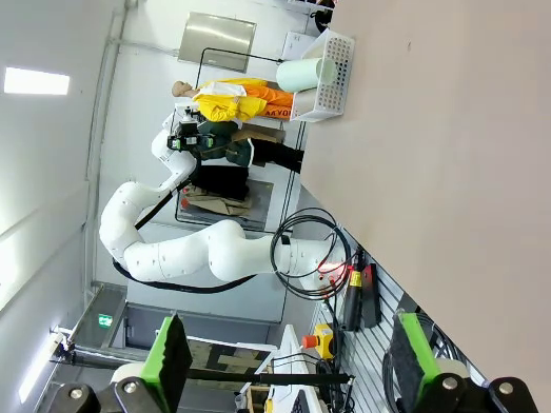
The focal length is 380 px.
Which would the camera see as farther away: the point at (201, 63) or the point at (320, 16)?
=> The point at (201, 63).
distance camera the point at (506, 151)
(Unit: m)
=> About 0.34m.
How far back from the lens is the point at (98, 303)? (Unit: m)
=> About 4.31m.
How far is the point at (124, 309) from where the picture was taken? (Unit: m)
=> About 4.46m.
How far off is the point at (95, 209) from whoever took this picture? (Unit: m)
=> About 4.18m.
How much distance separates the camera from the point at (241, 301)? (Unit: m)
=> About 4.71m.
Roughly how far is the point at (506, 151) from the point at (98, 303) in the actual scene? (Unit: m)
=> About 4.83m.
